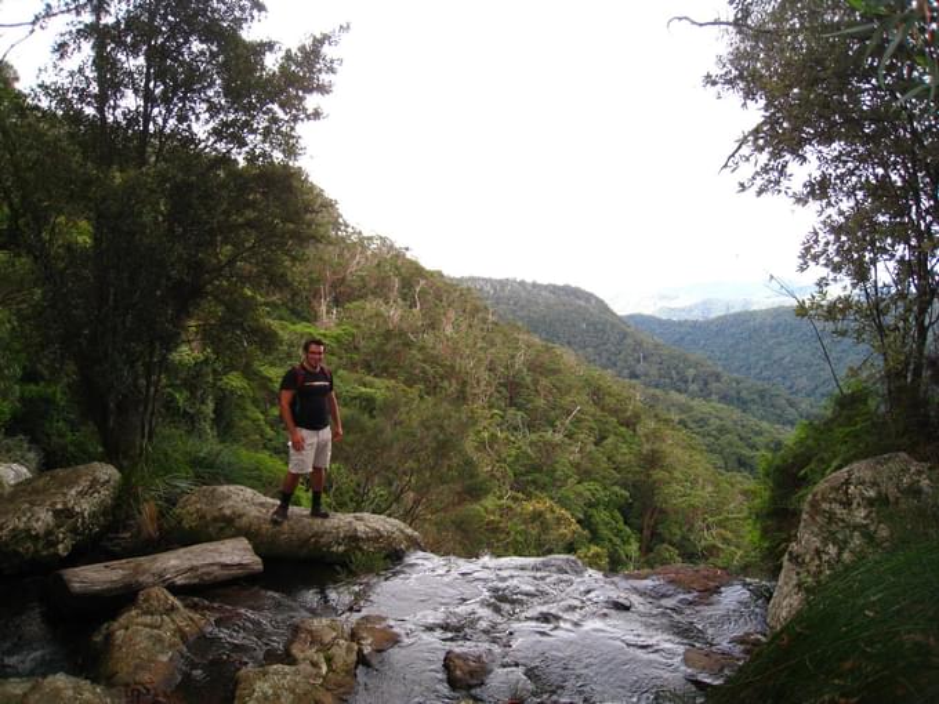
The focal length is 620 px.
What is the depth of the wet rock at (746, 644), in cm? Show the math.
Edge pixels: (732, 642), (765, 642)
Actual span: about 32.6 cm
Span in the image = 765 - 732 = 33 px
Depth = focal length * actual span / span in the image = 620 * 32.6 / 33 = 612.5 cm
